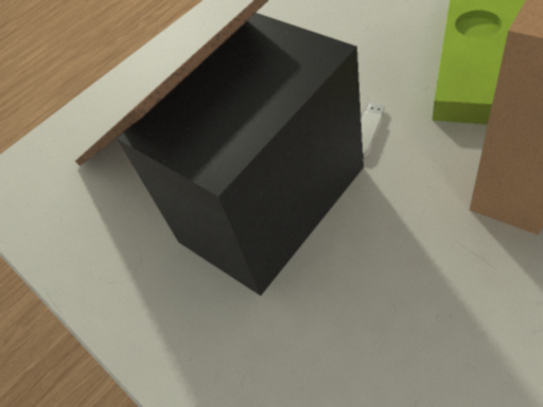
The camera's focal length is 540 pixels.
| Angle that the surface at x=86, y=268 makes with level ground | 0° |
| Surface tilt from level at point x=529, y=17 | 0° |
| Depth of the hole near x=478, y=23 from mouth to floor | 0.007 m |
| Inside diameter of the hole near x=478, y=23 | 0.036 m |
